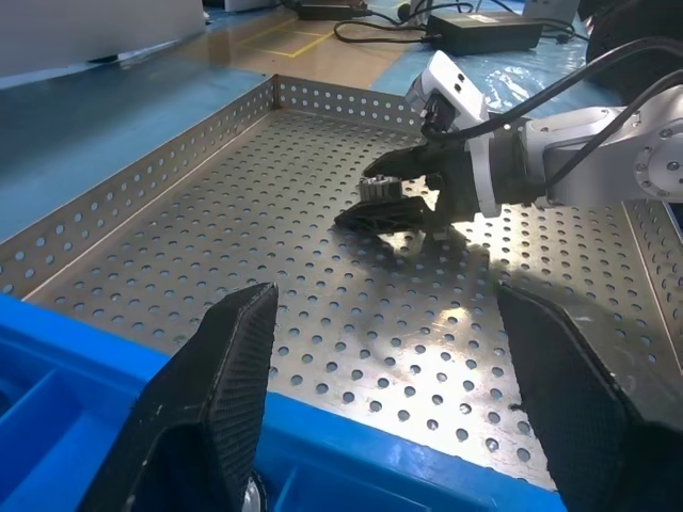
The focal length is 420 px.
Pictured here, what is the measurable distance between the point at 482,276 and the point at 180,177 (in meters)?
0.272

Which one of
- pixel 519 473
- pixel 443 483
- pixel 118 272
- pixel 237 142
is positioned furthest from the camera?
pixel 237 142

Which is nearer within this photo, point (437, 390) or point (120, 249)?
point (437, 390)

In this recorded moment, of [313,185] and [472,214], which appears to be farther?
[313,185]

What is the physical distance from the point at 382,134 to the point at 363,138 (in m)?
0.025

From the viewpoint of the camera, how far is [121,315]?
0.844ft

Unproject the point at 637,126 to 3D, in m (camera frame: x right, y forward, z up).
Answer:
(0.174, 0.241, 0.079)

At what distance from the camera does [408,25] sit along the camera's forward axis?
85.6cm

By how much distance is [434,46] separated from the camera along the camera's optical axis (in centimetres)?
75.0

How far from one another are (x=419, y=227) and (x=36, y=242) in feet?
0.869

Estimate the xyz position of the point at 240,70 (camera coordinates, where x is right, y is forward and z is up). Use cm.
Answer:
(-14.8, 60.8, 27.8)

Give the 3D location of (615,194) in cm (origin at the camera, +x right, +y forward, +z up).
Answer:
(17.2, 25.9, 4.1)

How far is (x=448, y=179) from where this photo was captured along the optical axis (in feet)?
1.001

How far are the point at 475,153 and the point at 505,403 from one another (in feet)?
0.543

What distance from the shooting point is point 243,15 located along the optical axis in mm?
882

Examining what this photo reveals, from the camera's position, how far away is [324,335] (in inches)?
9.88

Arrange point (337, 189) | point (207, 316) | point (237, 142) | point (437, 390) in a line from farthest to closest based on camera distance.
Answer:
point (237, 142), point (337, 189), point (437, 390), point (207, 316)

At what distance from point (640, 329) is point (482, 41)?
61.6 centimetres

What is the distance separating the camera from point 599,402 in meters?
0.064

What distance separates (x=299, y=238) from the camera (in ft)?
1.048

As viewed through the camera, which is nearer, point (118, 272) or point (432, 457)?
point (432, 457)

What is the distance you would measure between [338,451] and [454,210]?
8.84 inches

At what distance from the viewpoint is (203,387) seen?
6.4 centimetres
